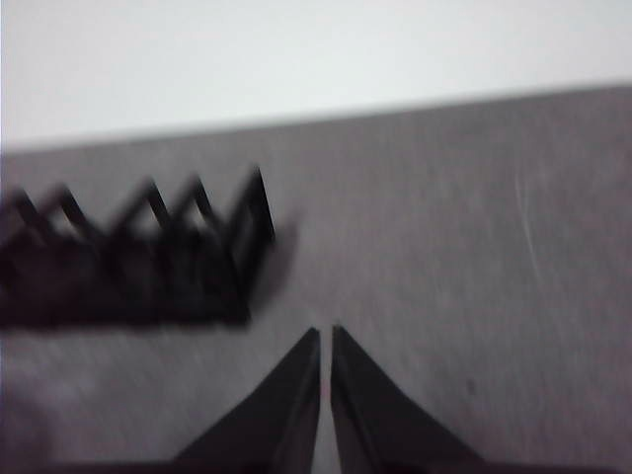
Check which of the spot at x=554, y=433 and the spot at x=196, y=141 is farther from the camera.
(A) the spot at x=196, y=141
(B) the spot at x=554, y=433
=> A
Give me the range from the camera to the spot at x=234, y=164.
(A) 59.3 centimetres
(B) 110.9 centimetres
=> A
How far back from the lens is the spot at x=370, y=110?
(A) 35.2 centimetres
(B) 18.2 centimetres
(C) 131.6 centimetres
(D) 68.0 centimetres
=> D
How far is it from the spot at x=234, y=164 over to the spot at x=196, y=141?
(A) 26.2 centimetres
(B) 14.6 centimetres
(C) 4.5 centimetres
(D) 8.1 centimetres
=> B
How much is the distance from the spot at x=315, y=246 to the spot at x=554, y=433?
(A) 22.7 centimetres
(B) 10.9 centimetres
=> A
Along the camera's optical axis, how much farther is the spot at x=315, y=246 than the spot at x=588, y=380?
(A) 26.5 centimetres
(B) 13.9 centimetres
=> B
How much distance separates the camera from the spot at x=614, y=46?
(A) 60.8 centimetres
(B) 28.8 centimetres
=> A
Quick check: how far is the spot at x=614, y=46 from the spot at x=370, y=110?
(A) 55.8 centimetres
(B) 34.0 centimetres
=> B
